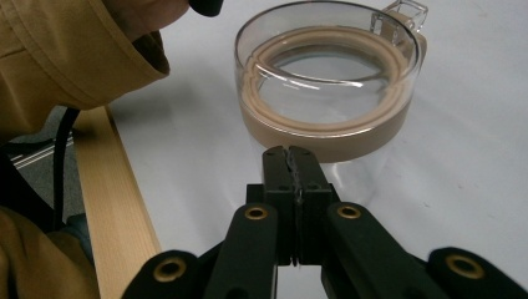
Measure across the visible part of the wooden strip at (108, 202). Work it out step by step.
Actual span: about 4.5 cm
Edges: (85, 207), (141, 196)
Span in pixels = sqrt((141 - 85)^2 + (207 - 196)^2) = 57 px
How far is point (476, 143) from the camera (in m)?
0.195
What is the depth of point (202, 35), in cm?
33.2
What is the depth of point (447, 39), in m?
0.269
